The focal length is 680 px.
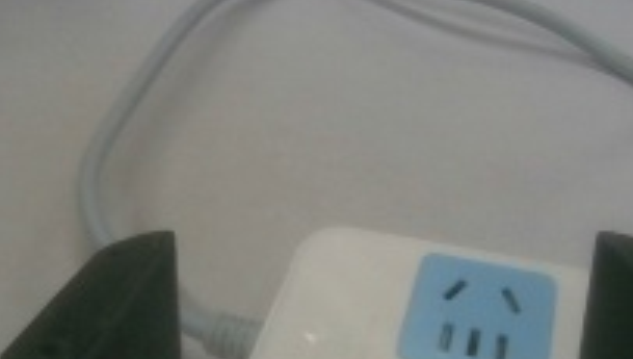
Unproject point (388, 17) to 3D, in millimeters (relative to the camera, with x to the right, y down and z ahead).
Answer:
(32, -73, 313)

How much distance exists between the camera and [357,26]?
309 mm

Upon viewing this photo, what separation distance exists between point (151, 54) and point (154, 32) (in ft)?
0.080

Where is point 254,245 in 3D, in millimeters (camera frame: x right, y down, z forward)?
(-20, 22, 221)

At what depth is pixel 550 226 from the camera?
0.715 ft

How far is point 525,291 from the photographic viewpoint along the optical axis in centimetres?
16.4

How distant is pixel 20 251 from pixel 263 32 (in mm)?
145

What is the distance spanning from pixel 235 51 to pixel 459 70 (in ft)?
0.319

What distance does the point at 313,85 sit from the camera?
280 mm

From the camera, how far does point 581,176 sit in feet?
0.765

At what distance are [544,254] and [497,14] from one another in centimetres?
13.9

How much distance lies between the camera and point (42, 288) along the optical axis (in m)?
0.214

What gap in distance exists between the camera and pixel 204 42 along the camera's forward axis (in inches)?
12.19

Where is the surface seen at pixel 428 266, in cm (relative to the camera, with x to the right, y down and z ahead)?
(2.9, 2.2, 17.2)

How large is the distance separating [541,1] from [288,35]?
0.383ft

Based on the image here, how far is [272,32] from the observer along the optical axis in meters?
0.311

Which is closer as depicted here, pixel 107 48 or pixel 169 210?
pixel 169 210

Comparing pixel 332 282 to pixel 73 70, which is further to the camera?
pixel 73 70

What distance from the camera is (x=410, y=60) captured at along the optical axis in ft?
0.946

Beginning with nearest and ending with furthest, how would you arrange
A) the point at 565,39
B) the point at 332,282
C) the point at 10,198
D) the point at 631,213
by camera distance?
the point at 332,282
the point at 631,213
the point at 10,198
the point at 565,39

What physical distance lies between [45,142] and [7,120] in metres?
0.025

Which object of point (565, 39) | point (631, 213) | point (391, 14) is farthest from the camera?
point (391, 14)

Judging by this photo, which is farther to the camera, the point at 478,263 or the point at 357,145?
the point at 357,145
